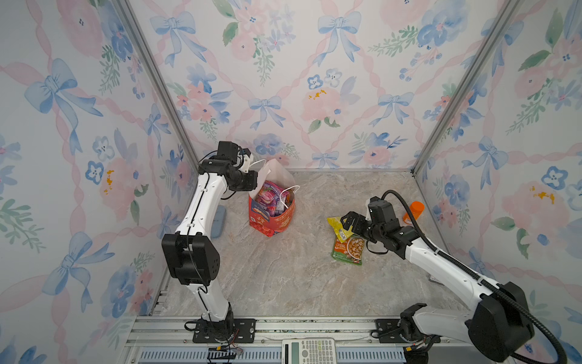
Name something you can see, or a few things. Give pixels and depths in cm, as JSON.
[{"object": "red paper gift bag", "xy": [272, 205], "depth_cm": 84.4}, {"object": "purple Fox's candy bag", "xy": [273, 198], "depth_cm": 85.2}]
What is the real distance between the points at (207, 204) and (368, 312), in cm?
66.6
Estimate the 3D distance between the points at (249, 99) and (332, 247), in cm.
72.4
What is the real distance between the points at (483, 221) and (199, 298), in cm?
97.2
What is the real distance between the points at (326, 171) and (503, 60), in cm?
78.1
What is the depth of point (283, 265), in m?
0.903
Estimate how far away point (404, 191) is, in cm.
114.8
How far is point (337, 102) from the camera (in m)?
0.981
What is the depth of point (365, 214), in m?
1.056
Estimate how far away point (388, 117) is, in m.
1.029
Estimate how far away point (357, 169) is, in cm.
126.1
